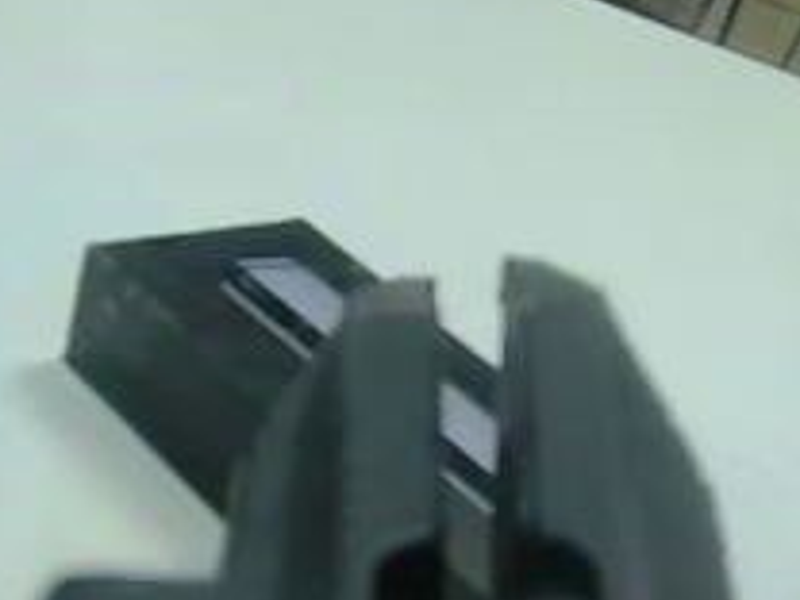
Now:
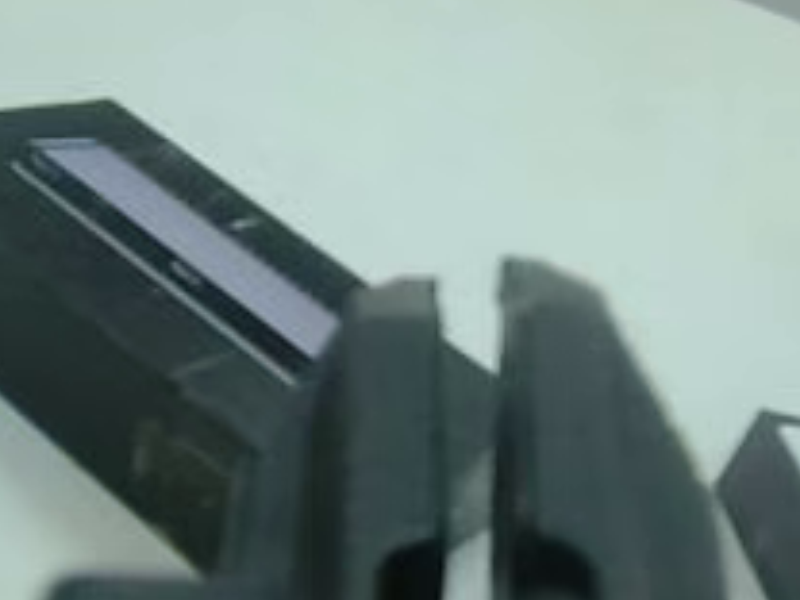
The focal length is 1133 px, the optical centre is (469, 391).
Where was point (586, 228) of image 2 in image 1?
[735, 343]
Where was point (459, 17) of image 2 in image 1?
[602, 124]
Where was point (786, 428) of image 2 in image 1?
out of view
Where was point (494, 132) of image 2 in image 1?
[641, 242]
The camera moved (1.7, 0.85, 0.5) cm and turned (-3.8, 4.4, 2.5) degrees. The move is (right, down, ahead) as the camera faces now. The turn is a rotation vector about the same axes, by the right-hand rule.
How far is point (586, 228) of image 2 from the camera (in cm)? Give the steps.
Match in image 1: (735, 343)
Lens distortion: small
Corrected for the turn = (735, 343) rotated by (3.8, -4.4, -2.5) degrees = (642, 259)
Parallax in x = 642 − 586 = 56 px
Pixels from centre = 642 − 469 = 173 px
Depth = (focal length × move right − pixels from centre × move ahead) ÷ parallax = (1133 × 1.7 − 173 × 0.5) ÷ 56 = (1926.1 − 86.5) ÷ 56 = 1839.6 ÷ 56 = 32.9 cm
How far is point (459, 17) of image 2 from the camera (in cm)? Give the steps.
Match in image 1: (602, 124)
Lens distortion: small
Corrected for the turn = (602, 124) rotated by (3.8, -4.4, -2.5) degrees = (502, 41)
Parallax in x = 502 − 459 = 43 px
Pixels from centre = 502 − 469 = 33 px
Depth = (focal length × move right − pixels from centre × move ahead) ÷ parallax = (1133 × 1.7 − 33 × 0.5) ÷ 43 = (1926.1 − 16.5) ÷ 43 = 1909.6 ÷ 43 = 44.4 cm
